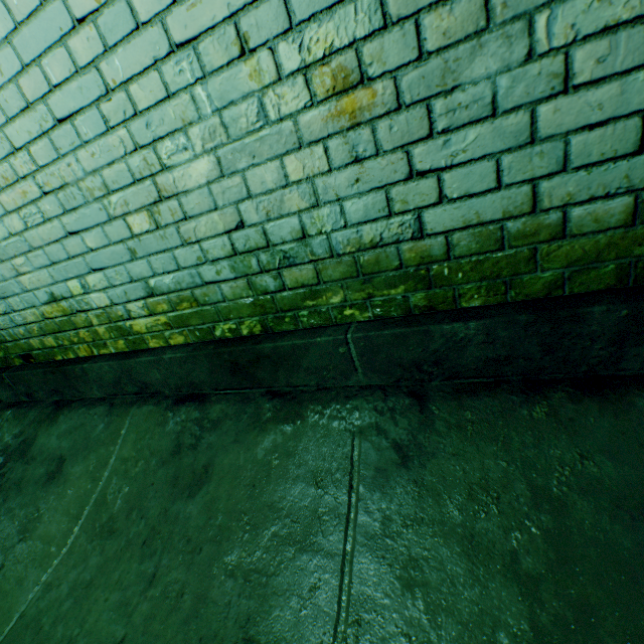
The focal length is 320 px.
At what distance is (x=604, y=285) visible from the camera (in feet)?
3.18

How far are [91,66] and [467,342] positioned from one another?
5.20 feet

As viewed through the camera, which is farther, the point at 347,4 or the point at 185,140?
the point at 185,140

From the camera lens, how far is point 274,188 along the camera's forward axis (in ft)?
3.68

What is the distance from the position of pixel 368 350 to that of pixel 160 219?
1001mm

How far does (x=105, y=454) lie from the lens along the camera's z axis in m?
1.63

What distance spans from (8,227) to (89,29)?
3.66ft

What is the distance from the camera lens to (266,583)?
1.00 m

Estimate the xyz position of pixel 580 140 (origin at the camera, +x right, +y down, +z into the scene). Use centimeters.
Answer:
(66, -47, 83)

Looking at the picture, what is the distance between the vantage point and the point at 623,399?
0.90 metres

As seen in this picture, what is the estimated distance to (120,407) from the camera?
5.80 feet

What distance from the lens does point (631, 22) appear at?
71 cm

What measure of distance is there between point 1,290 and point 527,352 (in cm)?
272

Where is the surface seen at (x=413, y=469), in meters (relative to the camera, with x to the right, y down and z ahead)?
(0.29, 0.47, 1.03)

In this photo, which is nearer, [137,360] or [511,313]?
[511,313]

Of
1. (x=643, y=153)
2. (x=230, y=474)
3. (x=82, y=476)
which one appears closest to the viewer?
(x=643, y=153)

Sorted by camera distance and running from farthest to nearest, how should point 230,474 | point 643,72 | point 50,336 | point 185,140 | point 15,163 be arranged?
point 50,336 → point 15,163 → point 230,474 → point 185,140 → point 643,72

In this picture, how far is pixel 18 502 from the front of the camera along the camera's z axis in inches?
65.6

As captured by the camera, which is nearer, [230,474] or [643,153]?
[643,153]

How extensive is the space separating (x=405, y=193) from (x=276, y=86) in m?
0.50

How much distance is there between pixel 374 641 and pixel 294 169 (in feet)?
4.46

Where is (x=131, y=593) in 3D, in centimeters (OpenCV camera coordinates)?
(-67, 95, 112)

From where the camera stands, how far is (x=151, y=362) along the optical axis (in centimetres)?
164
